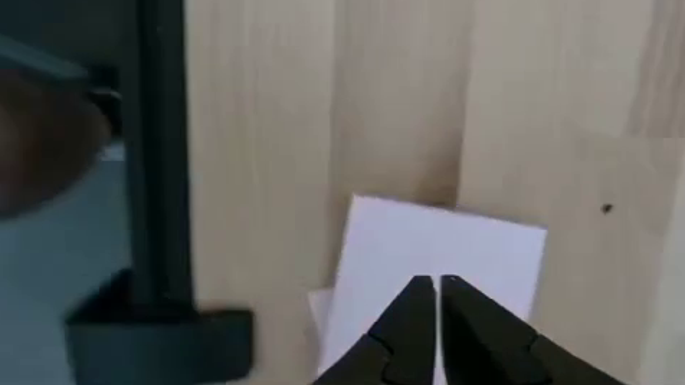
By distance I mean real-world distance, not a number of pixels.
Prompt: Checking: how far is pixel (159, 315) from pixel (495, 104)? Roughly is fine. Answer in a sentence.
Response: My estimate is 14 cm.

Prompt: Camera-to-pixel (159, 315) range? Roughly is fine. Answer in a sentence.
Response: The camera is 17 cm from pixel (159, 315).

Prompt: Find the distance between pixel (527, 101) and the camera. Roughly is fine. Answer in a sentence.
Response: The depth is 17 cm.

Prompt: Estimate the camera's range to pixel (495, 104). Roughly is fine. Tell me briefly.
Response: Estimated at 17 cm.

